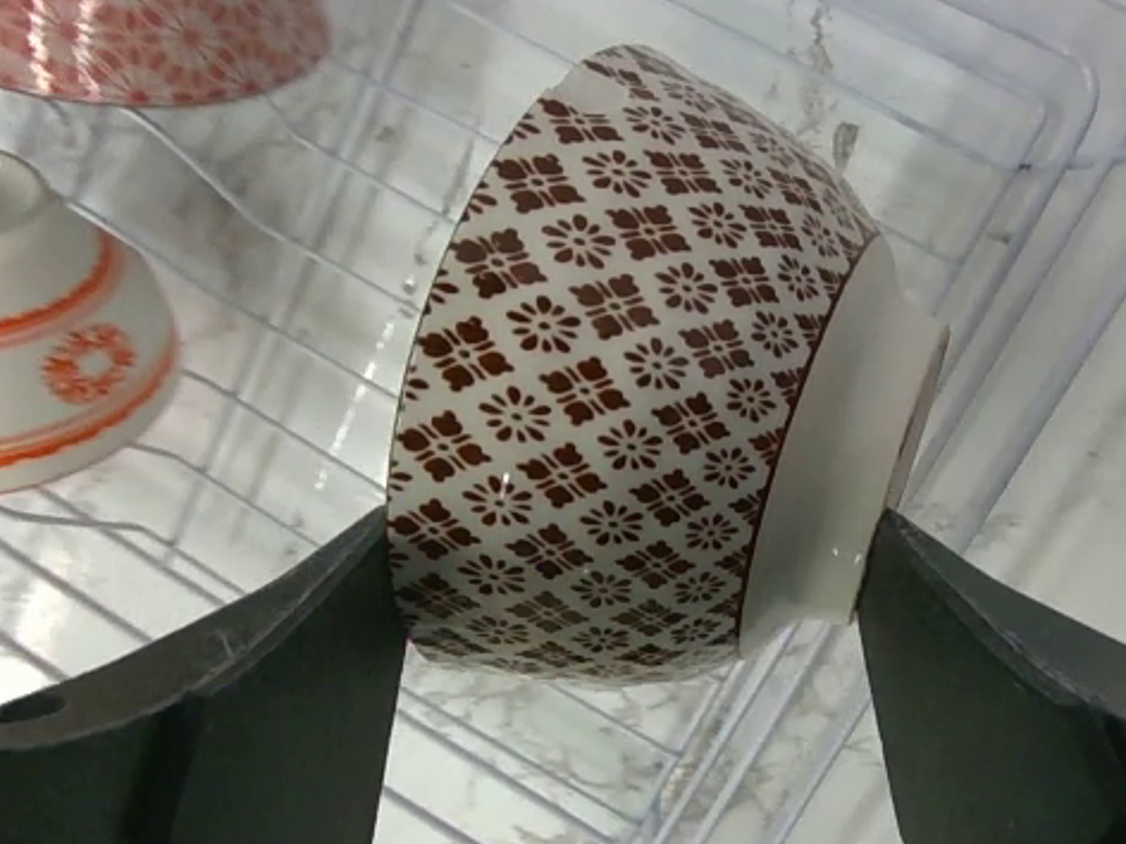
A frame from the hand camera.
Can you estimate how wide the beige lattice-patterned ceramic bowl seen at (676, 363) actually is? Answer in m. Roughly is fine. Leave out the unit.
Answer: 0.07
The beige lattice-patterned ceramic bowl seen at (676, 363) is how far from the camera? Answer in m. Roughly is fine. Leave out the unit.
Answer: 0.12
